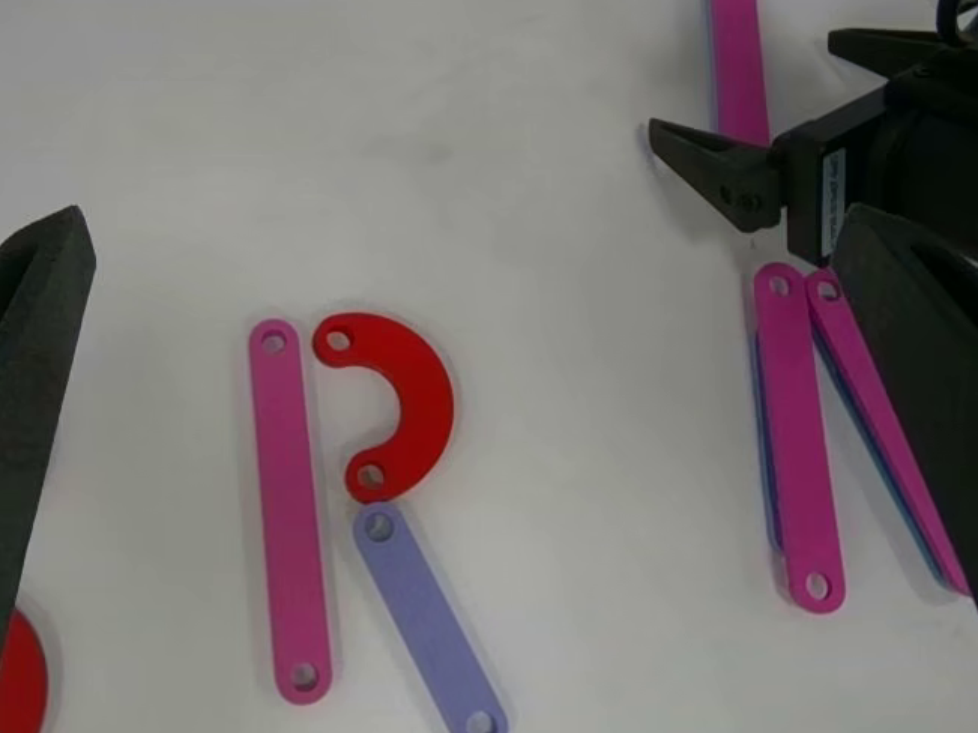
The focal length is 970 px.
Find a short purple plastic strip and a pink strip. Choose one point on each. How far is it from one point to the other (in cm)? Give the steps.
Short purple plastic strip: pixel (395, 561), depth ~ 32.5 cm
Pink strip: pixel (289, 500), depth ~ 32.8 cm
Offset across the image ~ 4.1 cm
Depth offset = 32.8 - 32.5 = 0.3 cm
Straight-line distance = sqrt(offset across the image**2 + depth offset**2) = sqrt(4.1**2 + 0.3**2) = 4.1 cm
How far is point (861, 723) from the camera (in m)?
0.328
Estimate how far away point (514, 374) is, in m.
0.362
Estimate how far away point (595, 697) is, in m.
0.322
